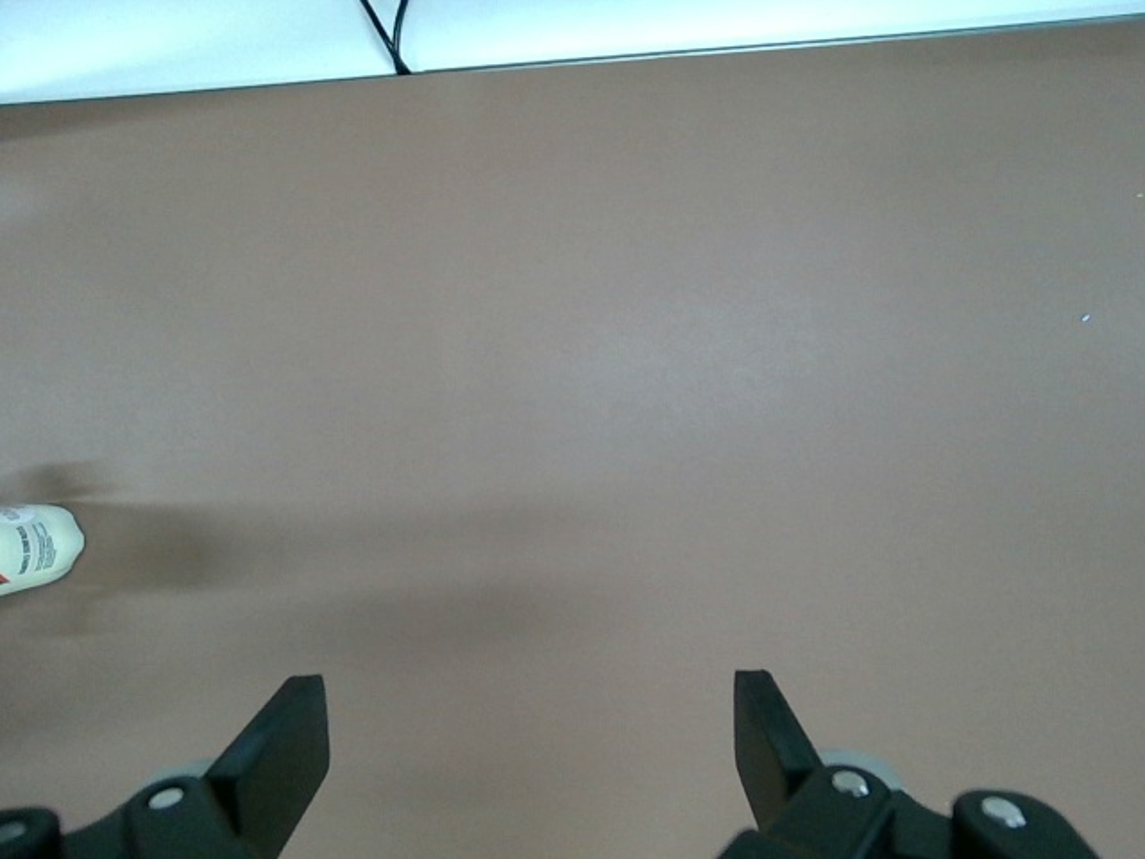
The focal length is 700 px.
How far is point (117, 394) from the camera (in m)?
0.633
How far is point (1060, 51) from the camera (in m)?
0.612
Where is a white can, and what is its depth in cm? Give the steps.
Position in the image: (42, 537)
Edges: (42, 505), (42, 584)
Span in the image = 584 − 505 = 79 px
True span ≈ 6.5 cm
Depth = focal length × true span / span in the image = 700 × 6.5 / 79 = 57.6 cm
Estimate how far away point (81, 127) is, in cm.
63.1
